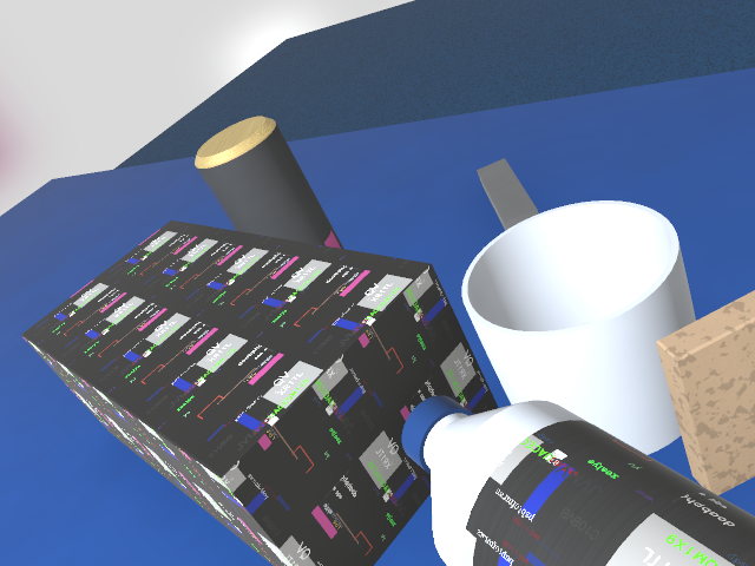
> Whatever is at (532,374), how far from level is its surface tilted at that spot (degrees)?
89
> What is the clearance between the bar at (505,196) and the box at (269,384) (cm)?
12.0
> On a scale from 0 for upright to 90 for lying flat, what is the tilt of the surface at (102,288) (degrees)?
90
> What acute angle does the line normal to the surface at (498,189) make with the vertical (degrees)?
0
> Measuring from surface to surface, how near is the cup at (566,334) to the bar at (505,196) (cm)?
10.7
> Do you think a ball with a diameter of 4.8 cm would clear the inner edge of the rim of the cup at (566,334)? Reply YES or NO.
YES
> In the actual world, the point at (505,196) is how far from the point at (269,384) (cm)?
25.1
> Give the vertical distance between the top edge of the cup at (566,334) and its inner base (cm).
6.6
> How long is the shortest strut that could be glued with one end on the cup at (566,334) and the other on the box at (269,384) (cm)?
0.8
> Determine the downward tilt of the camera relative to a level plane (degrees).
30
